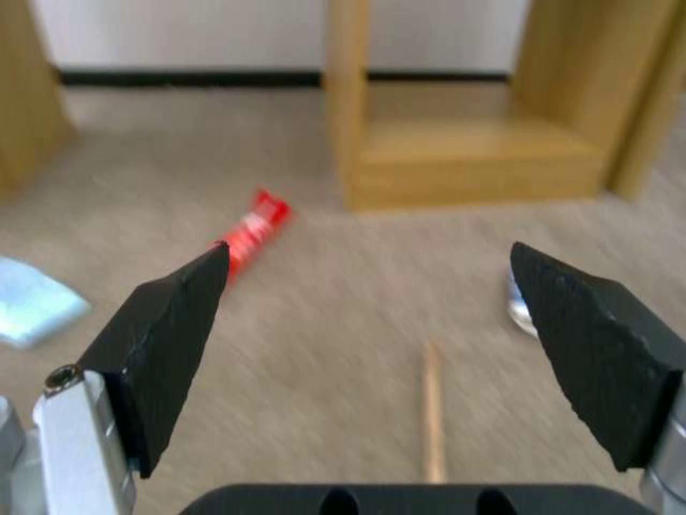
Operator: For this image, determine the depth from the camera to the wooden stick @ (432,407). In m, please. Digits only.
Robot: 0.399
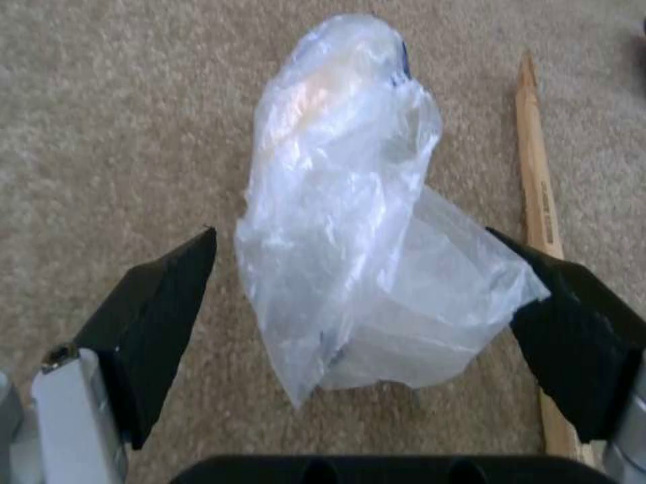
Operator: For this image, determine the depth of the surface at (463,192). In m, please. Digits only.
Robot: 0.184
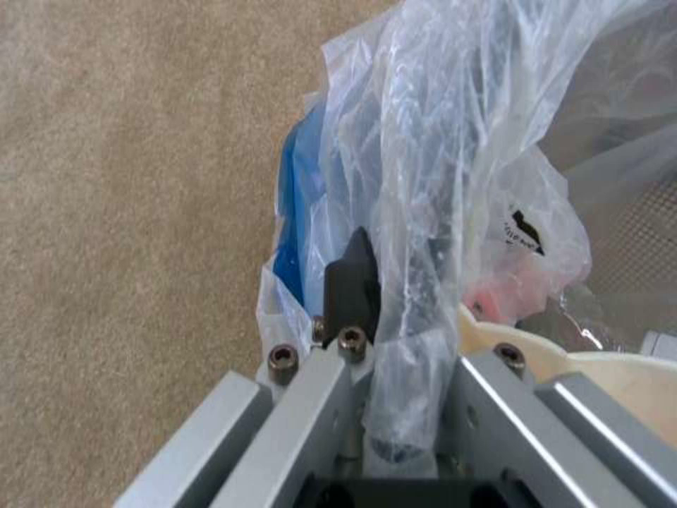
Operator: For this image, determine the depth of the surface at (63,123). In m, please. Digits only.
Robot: 0.404
